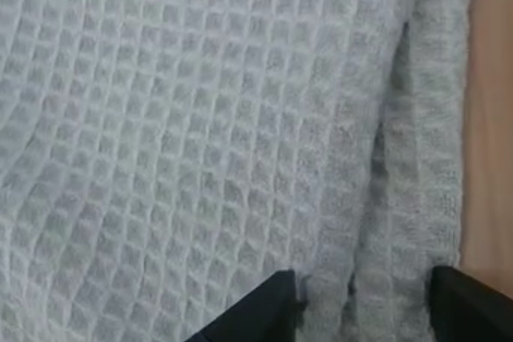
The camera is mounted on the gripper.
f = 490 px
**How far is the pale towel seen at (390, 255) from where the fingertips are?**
~11 millimeters

